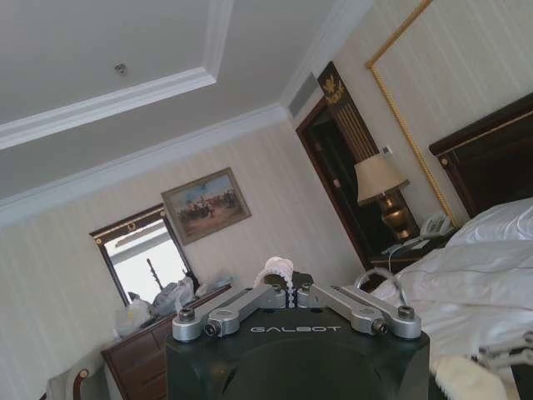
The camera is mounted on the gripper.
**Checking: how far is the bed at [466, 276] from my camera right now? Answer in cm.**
128.2

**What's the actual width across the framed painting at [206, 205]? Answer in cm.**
82.2

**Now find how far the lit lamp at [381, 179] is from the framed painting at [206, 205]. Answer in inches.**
74.5

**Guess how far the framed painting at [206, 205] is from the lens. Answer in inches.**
142.4

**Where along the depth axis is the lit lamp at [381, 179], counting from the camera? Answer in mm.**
2570

